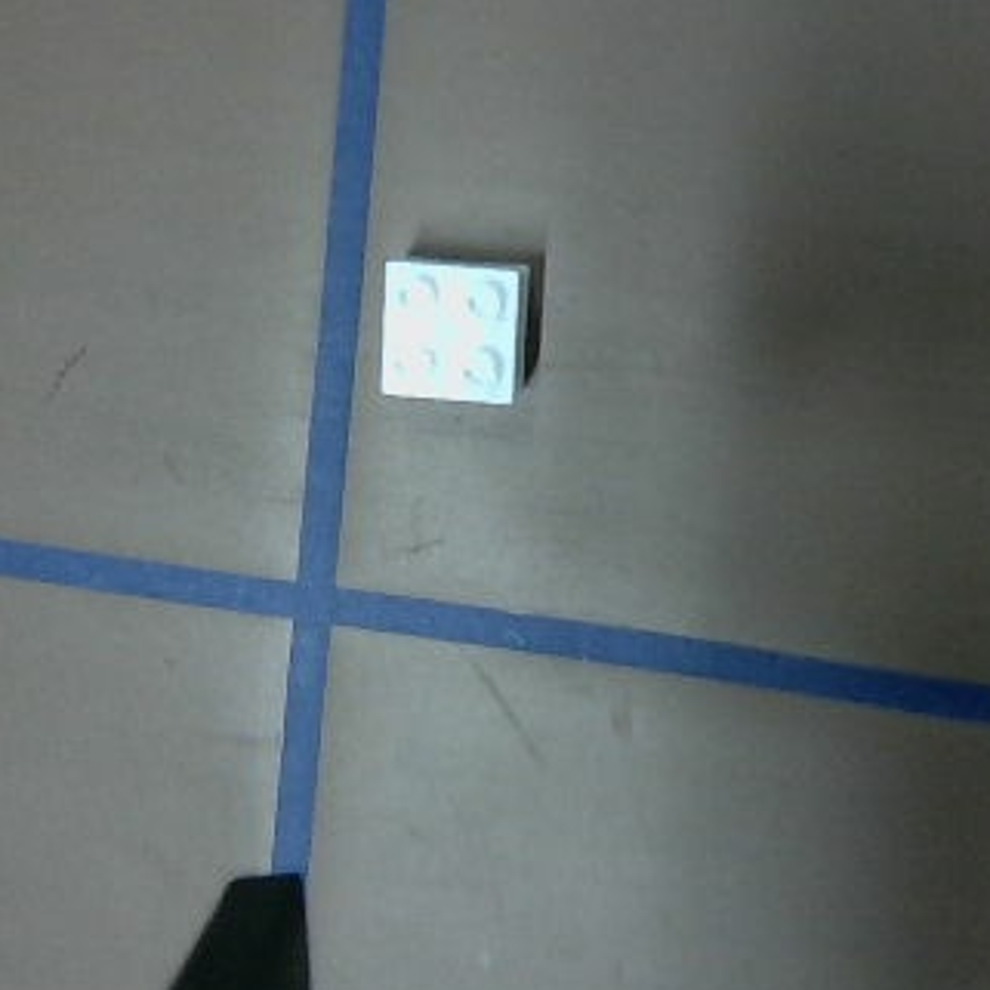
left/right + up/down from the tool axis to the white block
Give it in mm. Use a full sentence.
In its own frame, the gripper should go toward the white block by 57 millimetres left and 50 millimetres up.
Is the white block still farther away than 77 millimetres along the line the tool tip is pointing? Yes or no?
yes
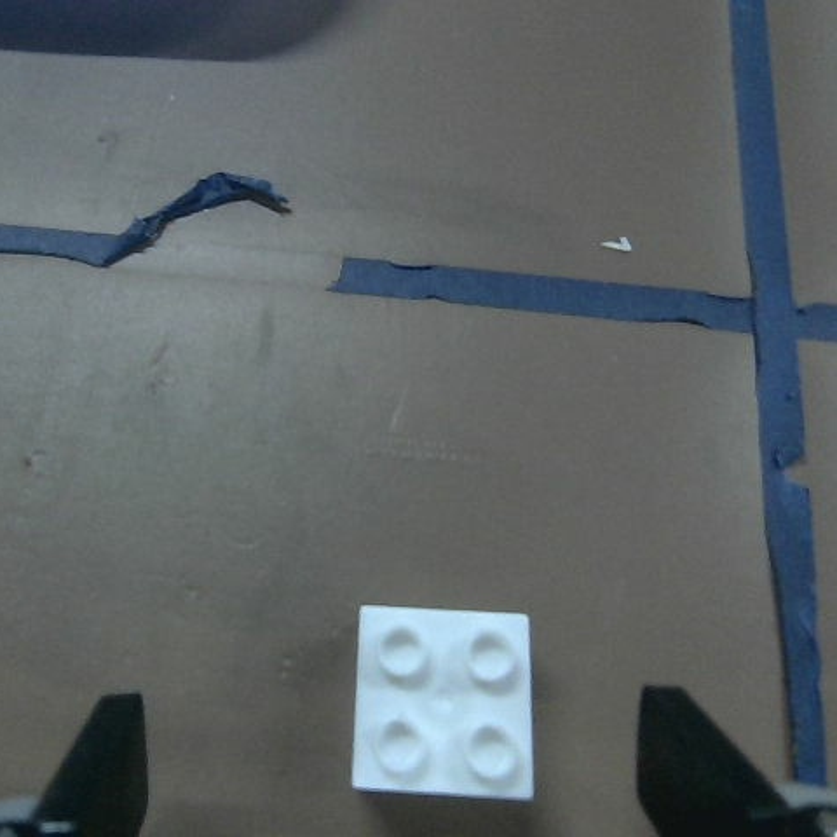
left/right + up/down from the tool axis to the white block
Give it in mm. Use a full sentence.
In its own frame, the gripper should go toward the white block by 9 millimetres right and 10 millimetres up.
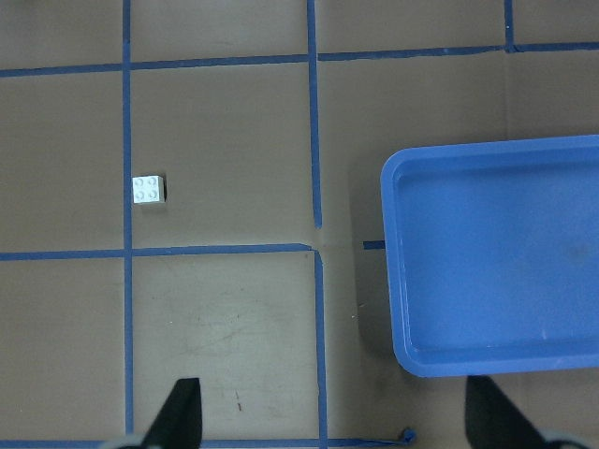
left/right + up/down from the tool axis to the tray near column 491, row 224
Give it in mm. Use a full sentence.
In its own frame, the gripper should go toward the tray by 217 millimetres right and 18 millimetres up.
